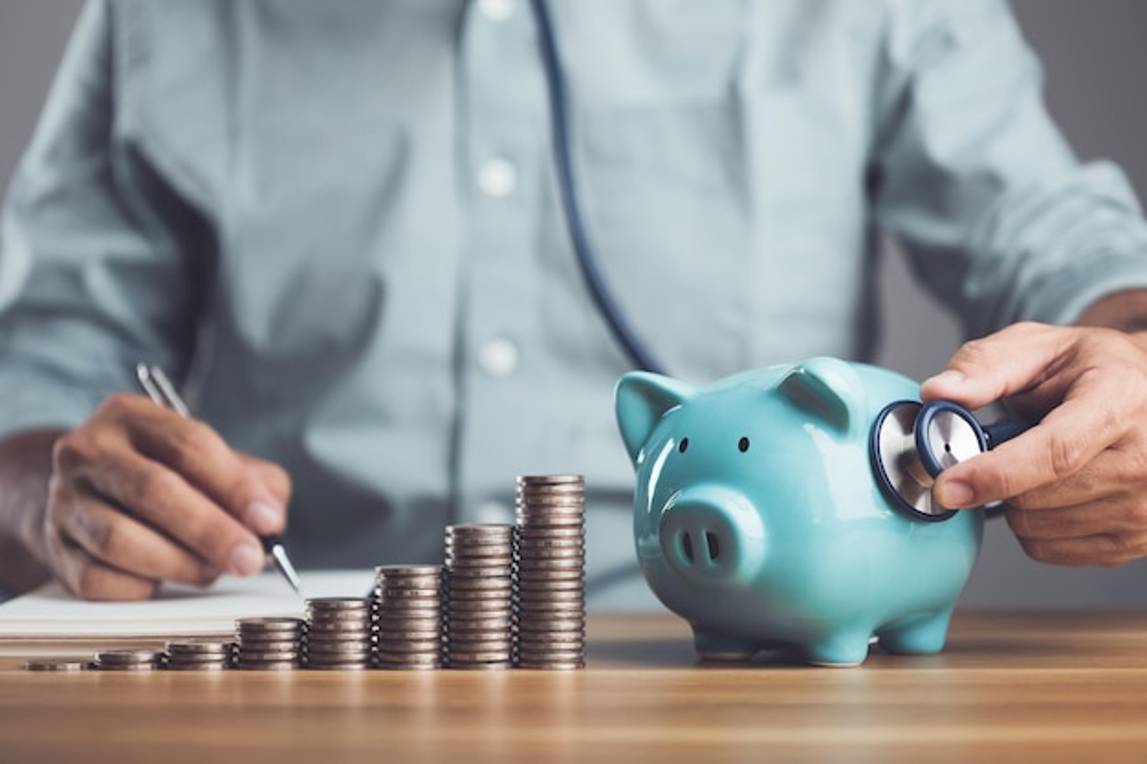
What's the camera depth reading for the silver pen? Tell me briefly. Depth: 113 cm.
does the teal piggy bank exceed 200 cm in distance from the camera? nope
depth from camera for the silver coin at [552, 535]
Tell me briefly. 82 cm, roughly.
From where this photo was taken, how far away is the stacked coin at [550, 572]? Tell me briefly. Somewhere near 82 cm.
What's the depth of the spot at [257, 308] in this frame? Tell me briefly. 136 cm.
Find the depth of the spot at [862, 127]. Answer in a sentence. The spot at [862, 127] sits about 140 cm away.
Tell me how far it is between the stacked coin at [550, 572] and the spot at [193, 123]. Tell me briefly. Somewhere around 65 cm.
